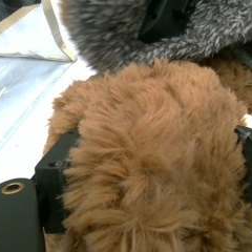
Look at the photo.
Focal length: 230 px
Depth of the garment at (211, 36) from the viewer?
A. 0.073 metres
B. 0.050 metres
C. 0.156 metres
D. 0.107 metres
D. 0.107 metres
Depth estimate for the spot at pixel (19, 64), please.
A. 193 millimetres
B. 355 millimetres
B. 355 millimetres
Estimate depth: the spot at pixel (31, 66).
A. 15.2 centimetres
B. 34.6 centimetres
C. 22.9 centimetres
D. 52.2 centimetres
B. 34.6 centimetres
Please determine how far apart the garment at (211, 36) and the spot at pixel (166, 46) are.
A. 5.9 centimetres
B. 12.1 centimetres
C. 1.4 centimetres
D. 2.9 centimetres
D. 2.9 centimetres
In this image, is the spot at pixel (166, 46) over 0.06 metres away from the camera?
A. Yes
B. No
A. Yes
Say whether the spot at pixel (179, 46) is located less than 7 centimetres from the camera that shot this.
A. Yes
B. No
B. No
